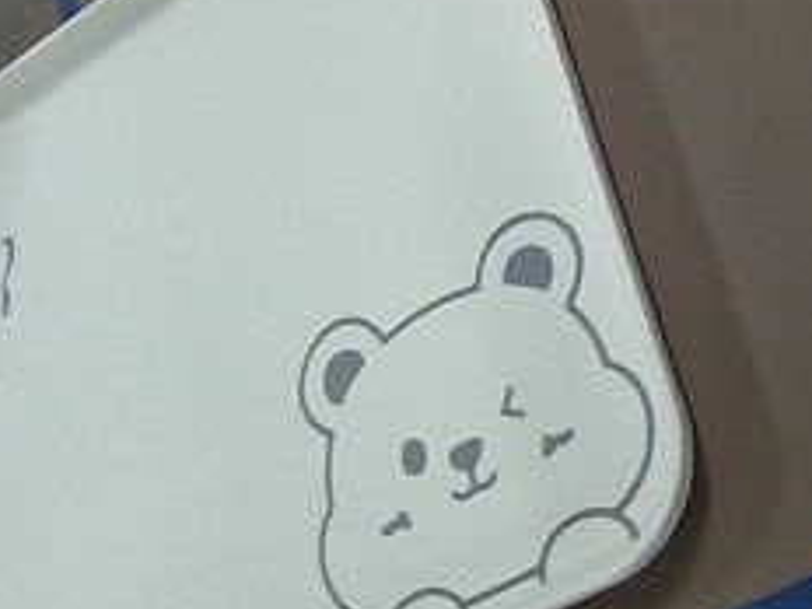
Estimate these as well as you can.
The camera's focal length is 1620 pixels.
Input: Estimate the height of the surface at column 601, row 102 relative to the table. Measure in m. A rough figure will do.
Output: 0.00m
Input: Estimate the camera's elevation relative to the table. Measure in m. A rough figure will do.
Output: 0.36m
